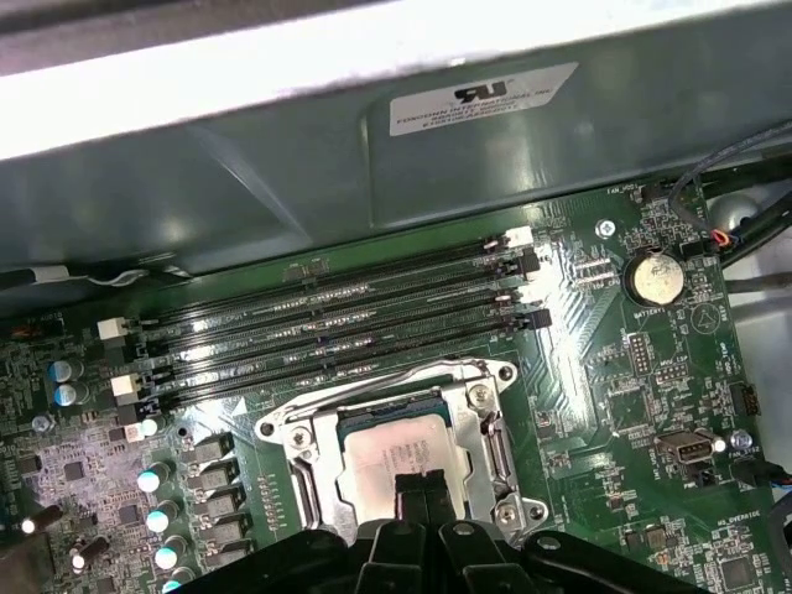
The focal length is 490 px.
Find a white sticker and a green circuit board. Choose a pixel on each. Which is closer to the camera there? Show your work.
White sticker: pixel (529, 89), depth: about 8.1 cm
Green circuit board: pixel (623, 371), depth: about 19.4 cm
Depths: 8.1 < 19.4
Closer: white sticker
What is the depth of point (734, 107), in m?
0.12
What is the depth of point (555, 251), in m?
0.19
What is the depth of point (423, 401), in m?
0.18
